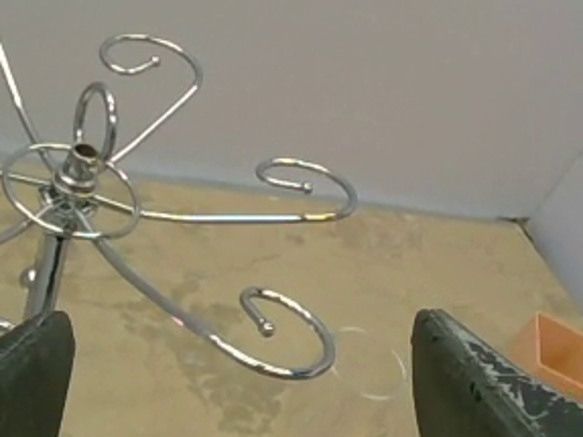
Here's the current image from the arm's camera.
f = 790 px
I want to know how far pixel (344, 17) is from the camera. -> 83.7cm
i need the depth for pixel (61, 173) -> 30.7cm
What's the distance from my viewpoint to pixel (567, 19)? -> 93.6cm
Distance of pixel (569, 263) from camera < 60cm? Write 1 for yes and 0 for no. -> 0
